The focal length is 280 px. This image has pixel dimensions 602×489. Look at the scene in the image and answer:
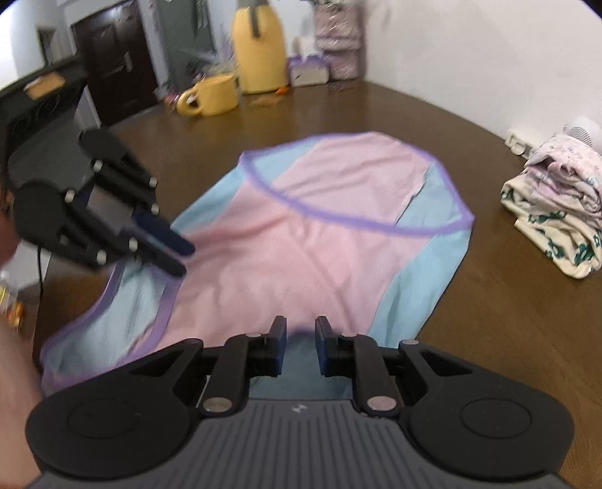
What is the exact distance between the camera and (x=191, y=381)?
7.2cm

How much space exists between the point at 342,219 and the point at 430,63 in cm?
50.0

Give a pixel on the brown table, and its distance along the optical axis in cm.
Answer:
[508, 319], 18.3 cm

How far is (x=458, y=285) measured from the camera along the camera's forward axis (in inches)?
8.37

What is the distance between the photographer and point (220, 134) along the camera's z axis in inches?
18.73

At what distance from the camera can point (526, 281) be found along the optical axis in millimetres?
202

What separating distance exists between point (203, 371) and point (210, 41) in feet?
10.459

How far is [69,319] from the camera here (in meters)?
0.223

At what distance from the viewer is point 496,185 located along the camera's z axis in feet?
0.993

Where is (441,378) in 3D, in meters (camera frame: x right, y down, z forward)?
(0.036, 0.032, 0.061)

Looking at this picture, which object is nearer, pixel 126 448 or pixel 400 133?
pixel 126 448

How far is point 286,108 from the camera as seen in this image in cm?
53.3

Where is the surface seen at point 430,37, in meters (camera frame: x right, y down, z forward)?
(0.280, -0.473, 0.425)

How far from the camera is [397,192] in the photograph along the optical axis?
300 millimetres

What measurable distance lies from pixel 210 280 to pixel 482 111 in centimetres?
55.9

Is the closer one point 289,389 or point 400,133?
point 289,389

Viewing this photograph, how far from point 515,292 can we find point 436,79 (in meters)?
0.519

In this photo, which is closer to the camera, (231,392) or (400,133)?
(231,392)
